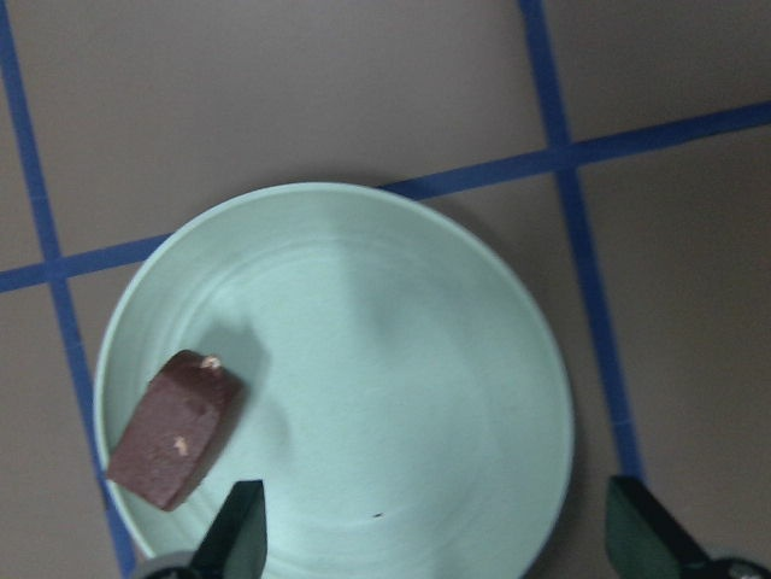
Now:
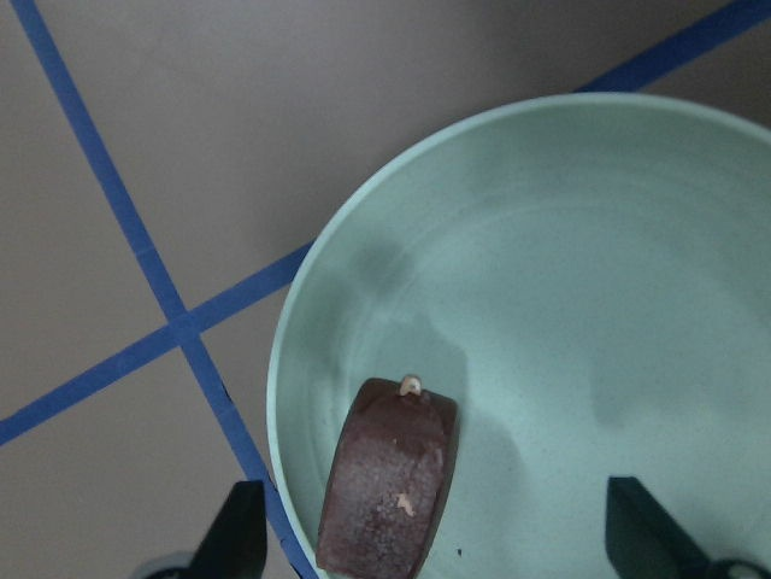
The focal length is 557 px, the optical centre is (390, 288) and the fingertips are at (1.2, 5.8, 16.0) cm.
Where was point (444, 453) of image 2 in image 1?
[219, 417]
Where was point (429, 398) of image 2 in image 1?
[221, 374]
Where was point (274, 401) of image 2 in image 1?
[108, 347]
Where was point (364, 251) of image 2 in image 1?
[209, 253]
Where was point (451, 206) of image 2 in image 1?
[285, 239]
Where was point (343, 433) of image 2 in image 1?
[149, 384]
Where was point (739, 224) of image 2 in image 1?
[477, 311]
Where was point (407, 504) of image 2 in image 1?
[182, 446]
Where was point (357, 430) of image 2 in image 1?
[159, 384]
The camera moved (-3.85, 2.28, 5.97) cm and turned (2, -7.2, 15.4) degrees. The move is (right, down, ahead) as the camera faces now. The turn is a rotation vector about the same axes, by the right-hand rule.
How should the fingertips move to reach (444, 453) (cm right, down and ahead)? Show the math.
Same point in image 1: (219, 417)
Lens distortion: small
Corrected for the turn = (219, 417) rotated by (-2, 7.2, -15.4) degrees = (333, 465)
Disparity in x = 333 - 444 = -111 px
Pixels from centre = 333 - 390 = -57 px
Depth = (focal length × move right - pixels from centre × move ahead) / disparity = (557 × (-3.85) - (-57) × 5.97) / (-111) = (-2144.45 - (-340.29)) / (-111) = -1804.16 / (-111) = 16.3 cm
Right of the camera = (x - centre x) × depth / focal length = (444 - 390) × 16.3 / 557 = 1.6 cm
Down from the camera = (y - centre y) × depth / focal length = (453 - 288) × 16.3 / 557 = 4.8 cm
Offset = (right, down, depth) - fingertips = (1.6, 4.8, 16.3) - (1.2, 5.8, 16.0) = (0.4, -1.0, 0.3) cm
Would closing now pinch that exact spot? maybe
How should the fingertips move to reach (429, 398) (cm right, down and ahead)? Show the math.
Same point in image 1: (221, 374)
Lens distortion: small
Corrected for the turn = (221, 374) rotated by (-2, 7.2, -15.4) degrees = (324, 423)
Disparity in x = 324 - 429 = -105 px
Pixels from centre = 324 - 390 = -66 px
Depth = (focal length × move right - pixels from centre × move ahead) / disparity = (557 × (-3.85) - (-66) × 5.97) / (-105) = (-2144.45 - (-394.02)) / (-105) = -1750.43 / (-105) = 16.7 cm
Right of the camera = (x - centre x) × depth / focal length = (429 - 390) × 16.7 / 557 = 1.2 cm
Down from the camera = (y - centre y) × depth / focal length = (398 - 288) × 16.7 / 557 = 3.3 cm
Offset = (right, down, depth) - fingertips = (1.2, 3.3, 16.7) - (1.2, 5.8, 16.0) = (0.0, -2.5, 0.7) cm
Would closing now pinch that exact spot? no
